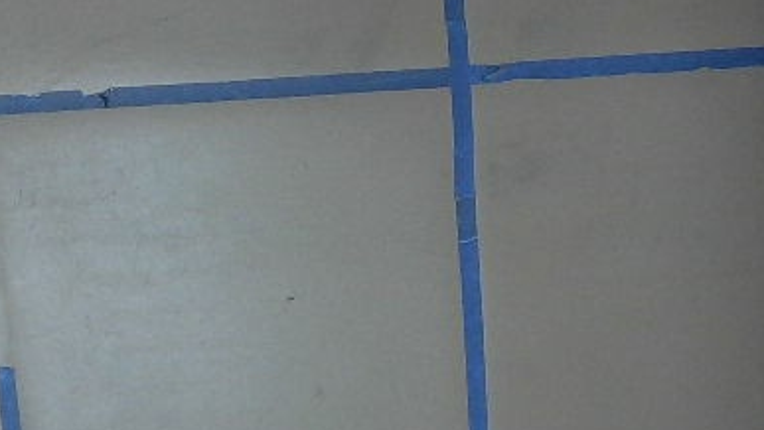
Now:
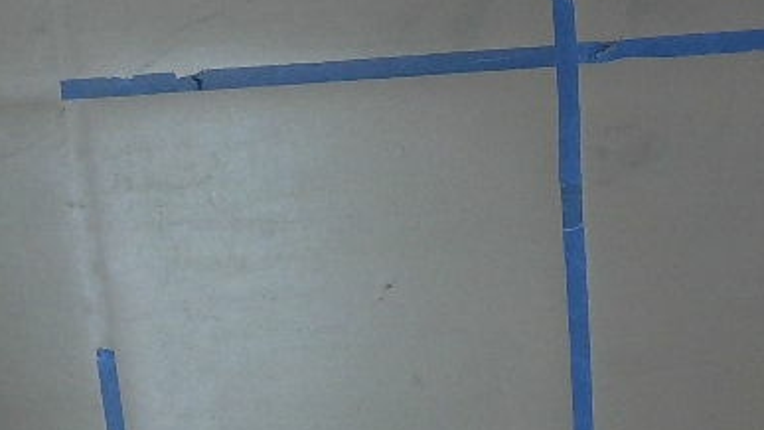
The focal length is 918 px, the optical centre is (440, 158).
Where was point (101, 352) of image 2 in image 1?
[1, 369]
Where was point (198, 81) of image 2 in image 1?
[104, 99]
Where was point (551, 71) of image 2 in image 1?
[446, 92]
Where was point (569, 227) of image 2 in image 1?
[464, 239]
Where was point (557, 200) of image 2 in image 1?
[452, 213]
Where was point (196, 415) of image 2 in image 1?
out of view
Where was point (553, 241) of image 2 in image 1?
[449, 253]
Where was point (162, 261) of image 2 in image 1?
[65, 277]
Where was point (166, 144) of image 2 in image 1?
[72, 161]
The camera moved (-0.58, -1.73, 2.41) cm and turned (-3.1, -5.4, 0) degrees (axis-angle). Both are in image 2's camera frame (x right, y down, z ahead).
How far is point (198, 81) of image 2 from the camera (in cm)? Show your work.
Match in image 1: (104, 99)
Lens distortion: small
With the camera's turn undone = (104, 99) rotated by (3.1, 5.4, 0) degrees = (198, 51)
Shift in y = 51 - 81 = -30 px
Pixels from centre = 51 - 158 = -107 px
Depth = (focal length × move down - pixels from centre × move ahead) / shift = (918 × (-1.73) - (-107) × 2.41) / (-30) = (-1588.14 - (-257.87)) / (-30) = -1330.27 / (-30) = 44.3 cm
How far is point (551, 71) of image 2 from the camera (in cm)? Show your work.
Match in image 1: (446, 92)
Lens distortion: small
With the camera's turn undone = (446, 92) rotated by (3.1, 5.4, 0) degrees = (533, 41)
Shift in y = 41 - 71 = -30 px
Pixels from centre = 41 - 158 = -117 px
Depth = (focal length × move down - pixels from centre × move ahead) / shift = (918 × (-1.73) - (-117) × 2.41) / (-30) = (-1588.14 - (-281.97)) / (-30) = -1306.17 / (-30) = 43.5 cm
